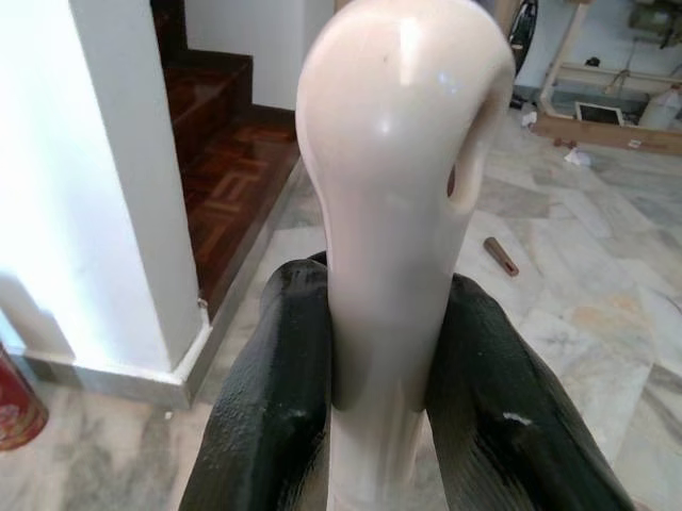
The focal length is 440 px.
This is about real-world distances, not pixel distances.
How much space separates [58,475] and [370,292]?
0.925m

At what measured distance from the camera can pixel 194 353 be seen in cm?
84.8

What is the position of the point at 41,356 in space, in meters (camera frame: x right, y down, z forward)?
(-0.582, 0.193, 0.824)

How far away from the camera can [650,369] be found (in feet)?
3.371

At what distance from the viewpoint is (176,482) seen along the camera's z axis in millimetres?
753

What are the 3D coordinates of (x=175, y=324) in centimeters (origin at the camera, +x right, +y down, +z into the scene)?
(-30.2, 12.2, 76.6)

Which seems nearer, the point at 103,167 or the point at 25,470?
the point at 103,167

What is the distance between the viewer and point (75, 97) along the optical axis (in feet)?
1.554

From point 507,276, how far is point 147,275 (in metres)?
0.973

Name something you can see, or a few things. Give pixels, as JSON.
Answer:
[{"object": "cream broom handle", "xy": [388, 202]}]

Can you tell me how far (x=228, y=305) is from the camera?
38.72 inches

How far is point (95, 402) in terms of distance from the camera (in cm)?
84.9

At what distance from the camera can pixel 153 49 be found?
0.555 metres

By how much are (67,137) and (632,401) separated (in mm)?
1156

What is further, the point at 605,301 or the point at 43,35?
the point at 605,301

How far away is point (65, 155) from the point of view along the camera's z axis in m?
0.526

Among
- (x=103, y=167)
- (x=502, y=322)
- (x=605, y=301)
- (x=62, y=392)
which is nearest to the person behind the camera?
(x=502, y=322)

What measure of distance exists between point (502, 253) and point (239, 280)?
0.767 metres
